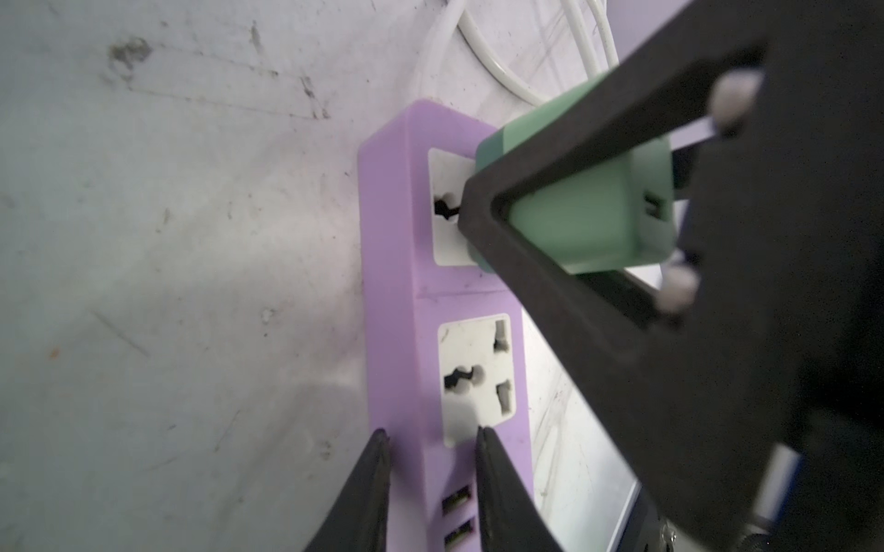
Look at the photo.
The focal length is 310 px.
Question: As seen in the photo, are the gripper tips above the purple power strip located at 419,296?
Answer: no

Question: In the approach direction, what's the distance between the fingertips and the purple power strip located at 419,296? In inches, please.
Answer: 0.6

